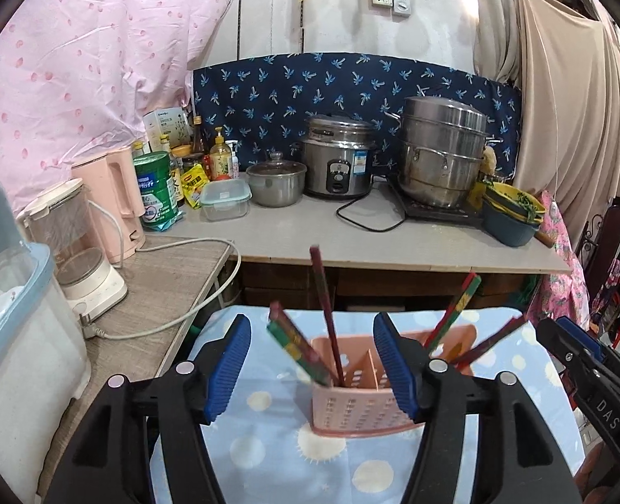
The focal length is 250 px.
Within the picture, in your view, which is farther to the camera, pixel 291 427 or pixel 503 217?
pixel 503 217

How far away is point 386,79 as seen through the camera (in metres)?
0.780

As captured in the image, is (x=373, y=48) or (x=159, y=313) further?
(x=373, y=48)

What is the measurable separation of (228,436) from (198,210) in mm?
662

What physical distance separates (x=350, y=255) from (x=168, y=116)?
0.854 metres

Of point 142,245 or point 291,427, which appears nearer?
point 291,427

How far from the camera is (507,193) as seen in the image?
0.685 metres

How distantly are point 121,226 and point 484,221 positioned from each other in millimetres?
1008

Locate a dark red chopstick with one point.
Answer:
[325,313]

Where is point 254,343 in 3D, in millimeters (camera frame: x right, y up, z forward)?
(-92, -152, 395)

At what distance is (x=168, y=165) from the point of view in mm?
581

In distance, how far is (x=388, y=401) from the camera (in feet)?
0.661

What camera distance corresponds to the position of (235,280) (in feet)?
2.393

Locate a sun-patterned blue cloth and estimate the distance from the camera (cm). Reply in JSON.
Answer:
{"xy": [269, 436], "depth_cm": 26.1}

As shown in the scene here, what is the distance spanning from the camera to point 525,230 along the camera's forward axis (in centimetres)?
54.7

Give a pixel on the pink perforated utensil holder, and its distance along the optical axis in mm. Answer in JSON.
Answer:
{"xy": [353, 410], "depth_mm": 215}

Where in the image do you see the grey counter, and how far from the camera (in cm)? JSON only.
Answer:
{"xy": [310, 238], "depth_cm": 61.0}

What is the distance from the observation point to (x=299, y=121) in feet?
3.041

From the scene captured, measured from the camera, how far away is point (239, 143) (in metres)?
1.025

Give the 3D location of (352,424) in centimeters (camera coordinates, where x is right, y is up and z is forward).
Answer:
(4.9, -20.0, 24.1)

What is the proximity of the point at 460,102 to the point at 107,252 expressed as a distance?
1287 millimetres
